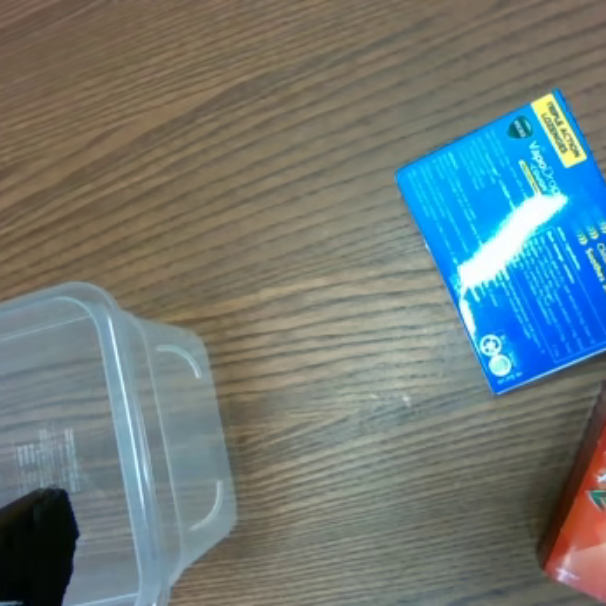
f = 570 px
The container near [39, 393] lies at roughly 330 millimeters from the camera.
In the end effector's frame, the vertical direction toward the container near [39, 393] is down.
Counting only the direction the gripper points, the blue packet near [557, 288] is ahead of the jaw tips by 153 millimeters.
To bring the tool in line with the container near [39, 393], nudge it left.
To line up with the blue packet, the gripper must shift right.
